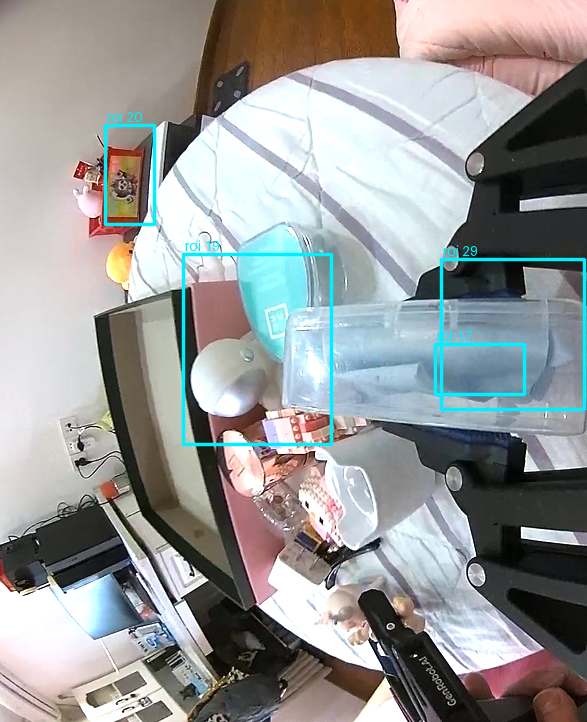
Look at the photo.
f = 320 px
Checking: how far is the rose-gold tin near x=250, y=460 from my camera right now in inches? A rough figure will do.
7
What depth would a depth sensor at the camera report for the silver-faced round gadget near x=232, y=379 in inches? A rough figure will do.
6
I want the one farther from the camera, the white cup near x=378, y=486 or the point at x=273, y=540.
point at x=273, y=540
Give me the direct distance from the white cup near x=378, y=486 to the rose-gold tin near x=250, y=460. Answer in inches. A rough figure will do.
3
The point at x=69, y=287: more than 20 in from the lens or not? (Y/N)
Y
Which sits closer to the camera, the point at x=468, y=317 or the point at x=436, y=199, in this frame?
point at x=468, y=317
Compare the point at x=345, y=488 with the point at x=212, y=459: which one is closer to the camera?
point at x=345, y=488
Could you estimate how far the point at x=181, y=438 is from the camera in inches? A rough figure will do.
13
